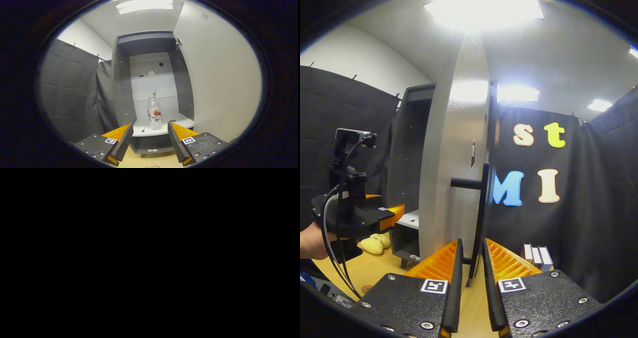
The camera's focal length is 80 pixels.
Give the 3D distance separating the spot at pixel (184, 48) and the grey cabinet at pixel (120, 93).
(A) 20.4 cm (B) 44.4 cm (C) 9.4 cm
(B) 44.4 cm

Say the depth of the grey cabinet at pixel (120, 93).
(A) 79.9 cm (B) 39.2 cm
(B) 39.2 cm

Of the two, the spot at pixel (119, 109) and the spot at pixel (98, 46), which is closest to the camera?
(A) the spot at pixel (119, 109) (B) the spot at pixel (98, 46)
(A) the spot at pixel (119, 109)

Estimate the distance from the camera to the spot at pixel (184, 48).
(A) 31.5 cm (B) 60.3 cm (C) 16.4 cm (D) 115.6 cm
(A) 31.5 cm

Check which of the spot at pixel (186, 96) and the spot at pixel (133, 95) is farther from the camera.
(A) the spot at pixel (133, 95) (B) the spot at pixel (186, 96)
(A) the spot at pixel (133, 95)

